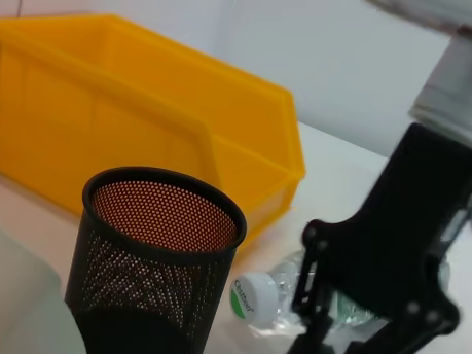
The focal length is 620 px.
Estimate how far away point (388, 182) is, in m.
0.281
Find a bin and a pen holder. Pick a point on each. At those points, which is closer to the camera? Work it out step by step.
Bin: pixel (100, 93), depth ≈ 41.7 cm
Pen holder: pixel (161, 234), depth ≈ 35.6 cm
Compare the depths: 35.6 < 41.7
Answer: pen holder
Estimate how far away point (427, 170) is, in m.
0.272
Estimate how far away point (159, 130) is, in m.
0.406
